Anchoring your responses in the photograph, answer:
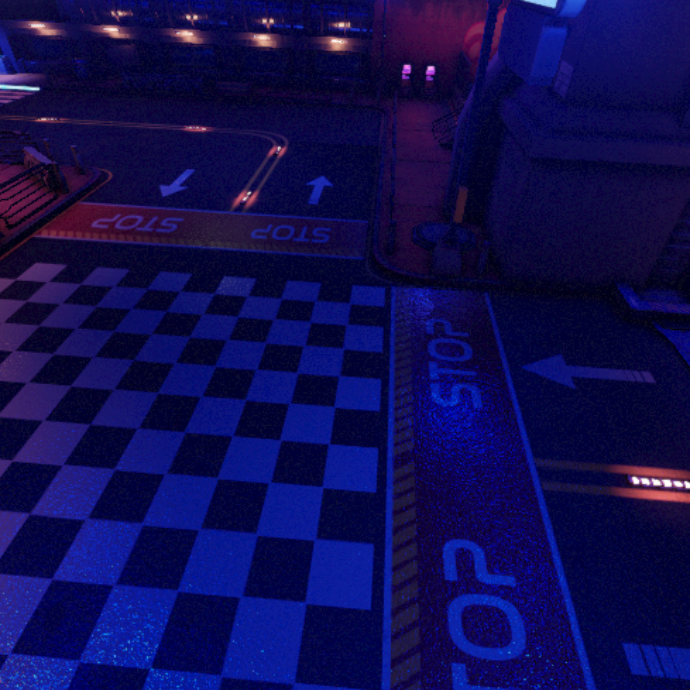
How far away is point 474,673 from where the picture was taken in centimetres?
582

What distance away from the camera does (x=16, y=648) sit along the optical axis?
6006 millimetres

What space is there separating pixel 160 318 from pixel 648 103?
12425 millimetres

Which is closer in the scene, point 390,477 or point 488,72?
point 390,477

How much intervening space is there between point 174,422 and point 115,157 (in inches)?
647

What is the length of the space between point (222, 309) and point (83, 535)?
5.99 m

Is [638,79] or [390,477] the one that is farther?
[638,79]

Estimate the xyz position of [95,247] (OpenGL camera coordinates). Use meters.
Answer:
(-7.60, 2.99, -13.93)

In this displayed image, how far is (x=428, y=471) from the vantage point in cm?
807

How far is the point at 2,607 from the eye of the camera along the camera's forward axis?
637 cm

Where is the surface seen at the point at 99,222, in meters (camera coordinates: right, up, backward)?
(-8.18, 4.12, -15.24)

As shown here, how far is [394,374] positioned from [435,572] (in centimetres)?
420

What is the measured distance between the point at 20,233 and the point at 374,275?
36.1ft

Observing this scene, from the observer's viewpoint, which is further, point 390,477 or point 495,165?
point 495,165

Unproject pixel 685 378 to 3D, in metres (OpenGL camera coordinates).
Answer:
(7.69, -0.75, -10.00)

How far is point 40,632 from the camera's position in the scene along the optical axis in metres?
6.14

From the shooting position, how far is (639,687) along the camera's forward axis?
5.71 metres

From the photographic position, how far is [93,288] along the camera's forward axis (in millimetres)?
12256

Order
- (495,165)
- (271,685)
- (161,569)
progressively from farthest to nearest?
(495,165) > (161,569) > (271,685)

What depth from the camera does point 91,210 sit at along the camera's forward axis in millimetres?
15882

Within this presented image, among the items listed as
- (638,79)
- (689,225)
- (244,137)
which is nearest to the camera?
(638,79)

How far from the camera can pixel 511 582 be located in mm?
6667

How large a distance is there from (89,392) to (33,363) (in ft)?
5.86
